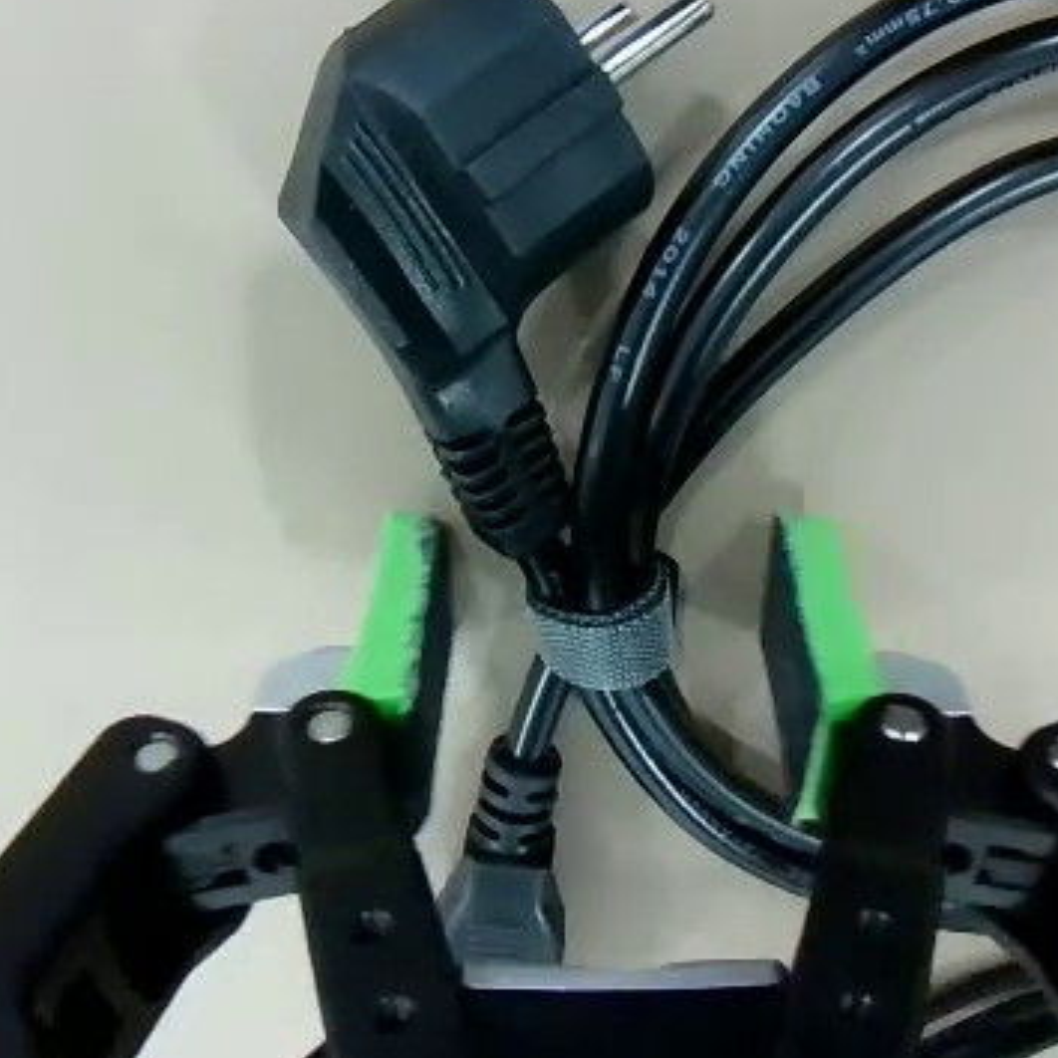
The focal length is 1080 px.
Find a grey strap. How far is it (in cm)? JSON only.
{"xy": [596, 644], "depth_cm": 13.5}
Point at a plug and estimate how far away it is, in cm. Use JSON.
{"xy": [464, 180], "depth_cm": 10.8}
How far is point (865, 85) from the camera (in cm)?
13.3
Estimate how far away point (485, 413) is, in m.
0.121
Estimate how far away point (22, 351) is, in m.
0.148
